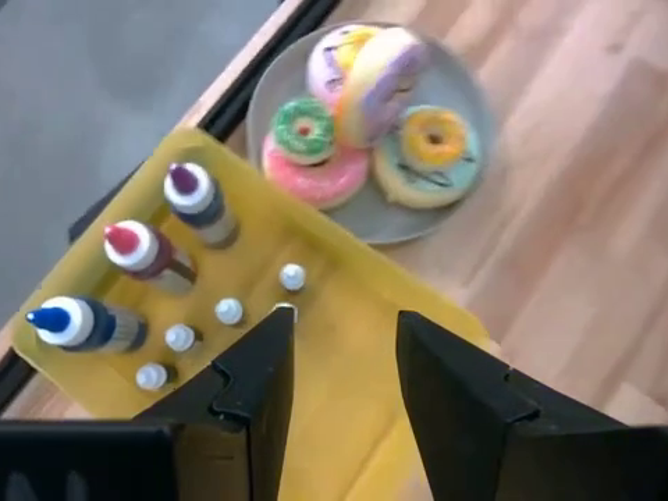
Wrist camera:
Quick one: depth of the spot at [6, 291] (centimetres)? Just the number.
115.9
Find the yellow tray. Give the pixel, then the depth in centimetres.
[323, 347], 33.9 centimeters
Can you tell how far the spot at [80, 54] is from the camera (centimetres)? Just the number.
134.7
